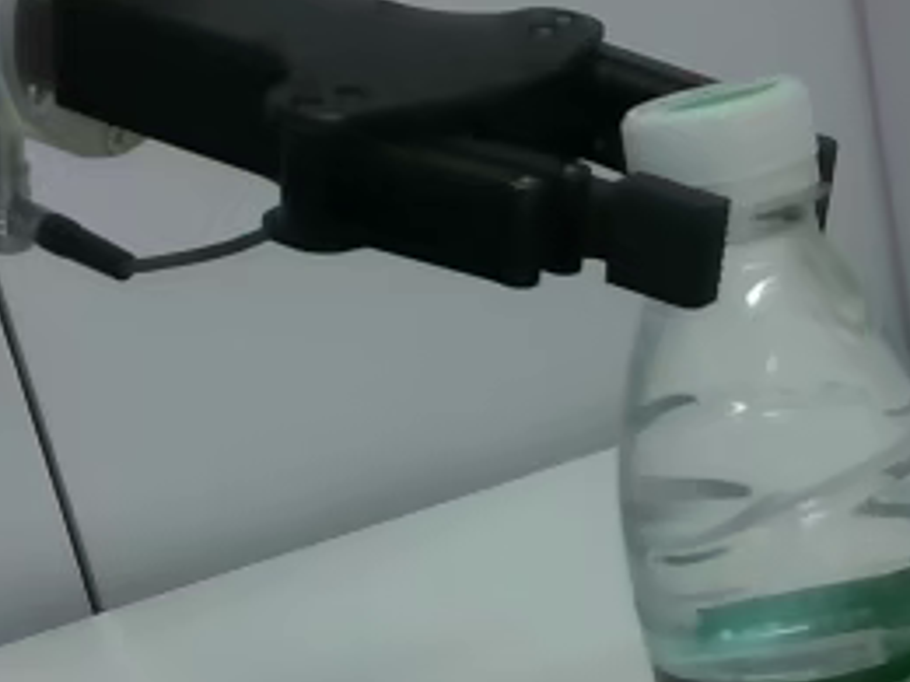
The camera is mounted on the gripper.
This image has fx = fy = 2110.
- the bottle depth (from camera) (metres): 0.373
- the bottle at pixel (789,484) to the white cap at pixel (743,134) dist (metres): 0.061
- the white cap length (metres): 0.033
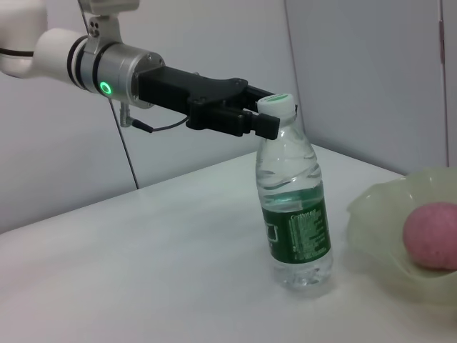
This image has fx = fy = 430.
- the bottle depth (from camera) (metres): 0.372
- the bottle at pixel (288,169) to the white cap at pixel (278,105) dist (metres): 0.055
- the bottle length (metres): 0.181
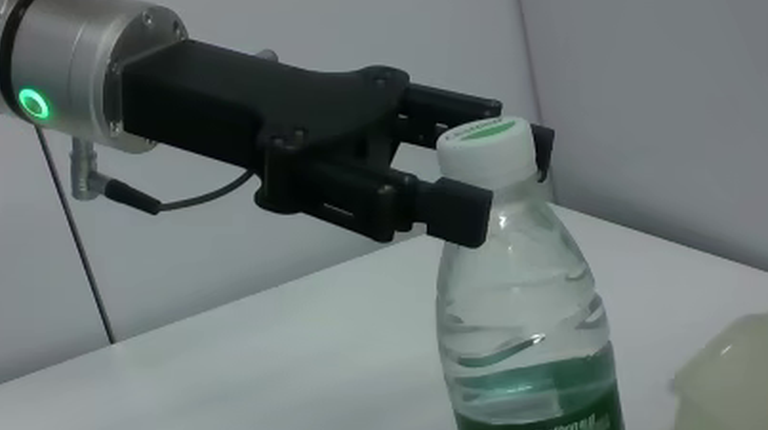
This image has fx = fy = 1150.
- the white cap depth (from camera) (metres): 0.366
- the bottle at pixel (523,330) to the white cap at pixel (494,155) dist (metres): 0.058
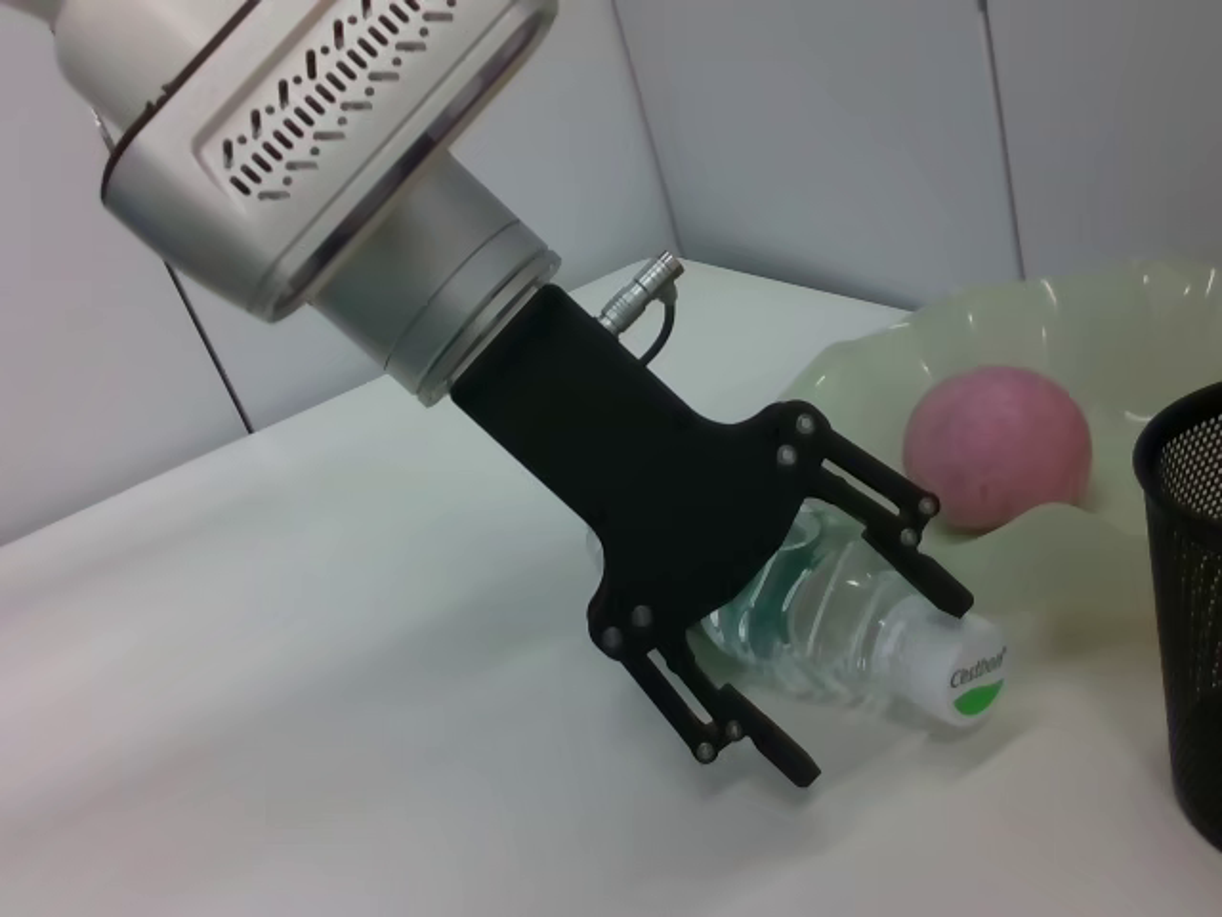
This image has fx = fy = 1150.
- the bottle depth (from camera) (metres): 0.363
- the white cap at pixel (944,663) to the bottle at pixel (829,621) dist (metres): 0.041
